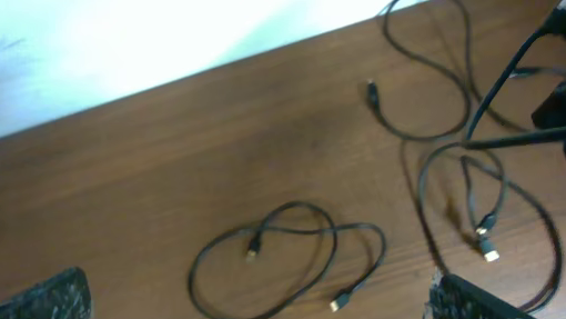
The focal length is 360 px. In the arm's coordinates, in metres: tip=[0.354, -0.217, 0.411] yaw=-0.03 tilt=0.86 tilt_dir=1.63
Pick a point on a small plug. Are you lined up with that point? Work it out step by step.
Small plug: pixel (341, 300)
Spot straight below the gripper: (299, 312)
Offset right in the picture ≈ 0.055 m
Offset up in the picture ≈ 0.014 m
Picture right, in the arm's axes = (cos(yaw), sin(yaw)) = (cos(-0.03), sin(-0.03)) = (1.000, -0.030)
Picture up, in the arm's axes = (-sin(yaw), cos(yaw)) = (0.030, 1.000)
Move = offset right × picture right + offset up × picture up = 0.055 × (1.000, -0.030) + 0.014 × (0.030, 1.000) = (0.055, 0.012) m
Target = tip + move = (0.354, -0.217) + (0.055, 0.012) = (0.409, -0.205) m
Distance to move = √(0.055² + 0.012²) = 0.056 m
Lined up (within 0.02 m)? 0.056 ≥ 0.02, so no
